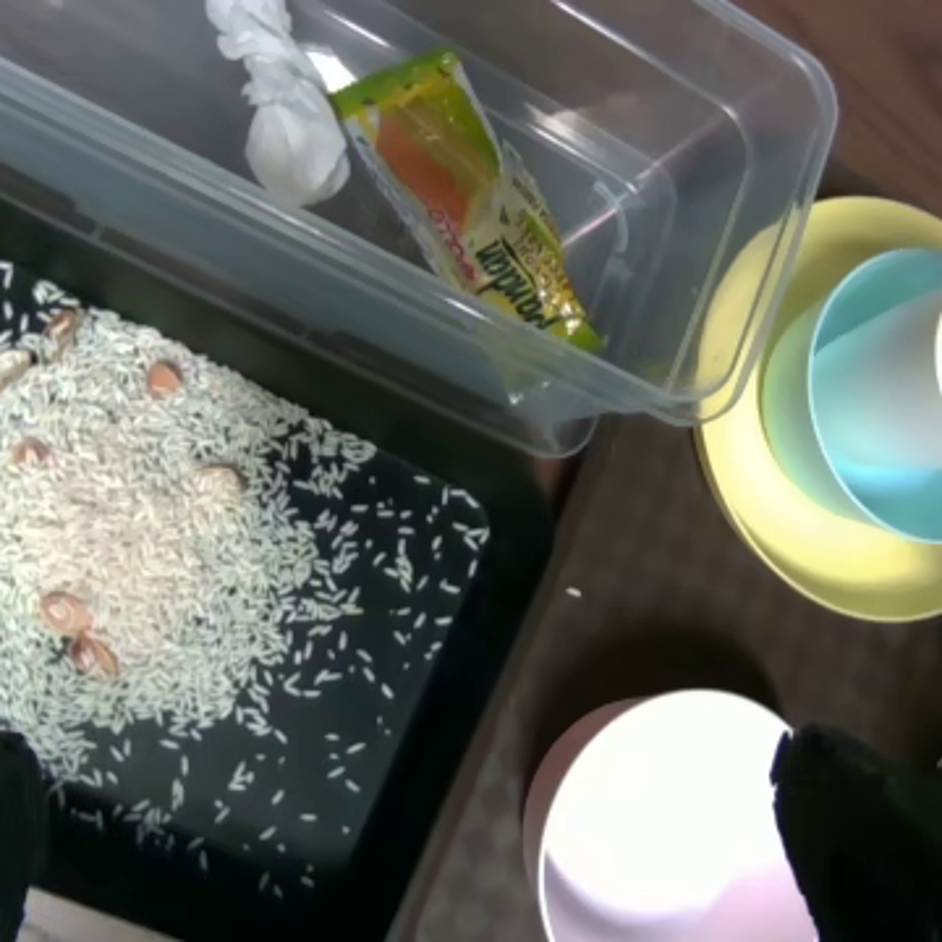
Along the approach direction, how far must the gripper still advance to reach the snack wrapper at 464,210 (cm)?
27.1
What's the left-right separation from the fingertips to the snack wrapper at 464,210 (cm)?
right 2.3
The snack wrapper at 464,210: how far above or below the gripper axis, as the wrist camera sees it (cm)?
up 1.8
